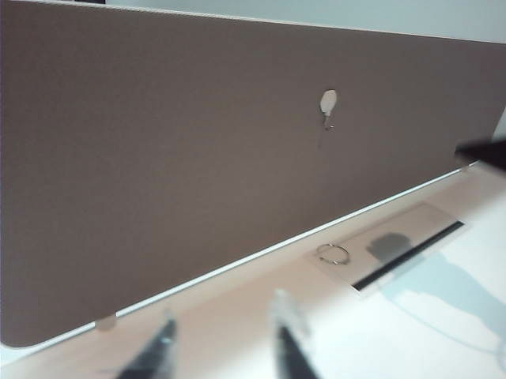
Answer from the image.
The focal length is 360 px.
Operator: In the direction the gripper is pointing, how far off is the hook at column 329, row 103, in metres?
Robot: 0.429 m
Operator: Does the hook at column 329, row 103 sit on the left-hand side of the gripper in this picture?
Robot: no
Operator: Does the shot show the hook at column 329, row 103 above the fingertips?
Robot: yes
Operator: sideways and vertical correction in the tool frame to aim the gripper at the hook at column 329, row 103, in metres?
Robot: 0.101 m right; 0.055 m down
